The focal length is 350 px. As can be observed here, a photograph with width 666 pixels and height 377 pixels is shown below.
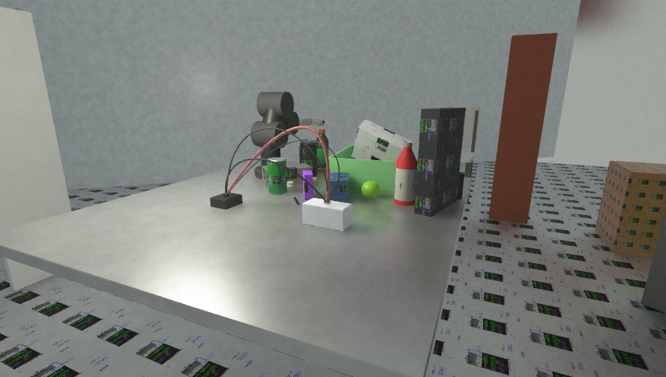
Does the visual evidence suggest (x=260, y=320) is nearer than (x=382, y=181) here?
Yes

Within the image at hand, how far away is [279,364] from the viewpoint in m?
1.244

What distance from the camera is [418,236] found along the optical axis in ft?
2.785

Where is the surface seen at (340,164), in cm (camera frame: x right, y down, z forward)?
(2.6, -8.4, 121.5)

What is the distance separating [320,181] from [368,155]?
8.69 inches

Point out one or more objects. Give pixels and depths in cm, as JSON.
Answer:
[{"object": "jar", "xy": [308, 155], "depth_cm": 143.1}, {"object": "can", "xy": [276, 176], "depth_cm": 117.2}, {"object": "box", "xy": [307, 188], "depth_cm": 112.6}, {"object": "bottle", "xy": [405, 177], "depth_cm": 105.8}]

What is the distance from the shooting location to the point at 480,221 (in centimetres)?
268.1

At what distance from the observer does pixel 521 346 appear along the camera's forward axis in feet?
4.381

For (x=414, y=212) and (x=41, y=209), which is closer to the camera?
(x=414, y=212)

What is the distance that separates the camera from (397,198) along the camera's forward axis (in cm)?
109.1

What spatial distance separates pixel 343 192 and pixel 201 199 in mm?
469

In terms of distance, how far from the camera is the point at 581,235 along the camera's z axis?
7.923ft

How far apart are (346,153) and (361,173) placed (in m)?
0.271

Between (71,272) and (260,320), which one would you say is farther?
(71,272)

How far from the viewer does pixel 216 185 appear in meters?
1.313

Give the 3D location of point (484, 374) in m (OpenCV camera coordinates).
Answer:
(0.529, 0.647, 1.203)

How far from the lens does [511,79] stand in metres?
2.442

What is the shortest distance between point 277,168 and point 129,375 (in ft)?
2.884
